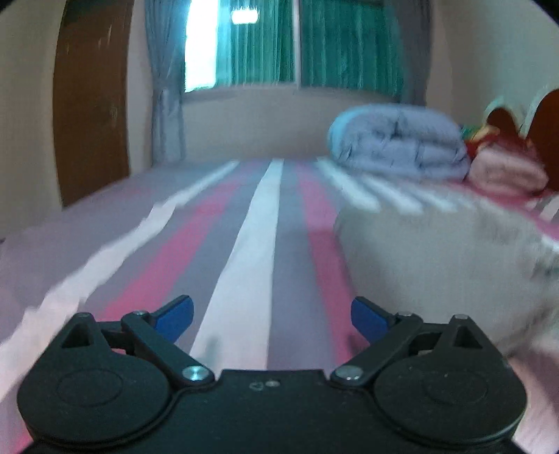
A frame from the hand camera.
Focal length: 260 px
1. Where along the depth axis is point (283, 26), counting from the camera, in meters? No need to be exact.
1.34 meters
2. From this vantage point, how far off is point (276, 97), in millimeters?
1500 millimeters
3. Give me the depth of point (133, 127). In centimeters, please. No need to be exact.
147 centimeters
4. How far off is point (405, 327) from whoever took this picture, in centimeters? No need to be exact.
8 centimeters
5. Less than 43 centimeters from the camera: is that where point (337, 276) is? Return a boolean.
true
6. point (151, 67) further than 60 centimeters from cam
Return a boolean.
true
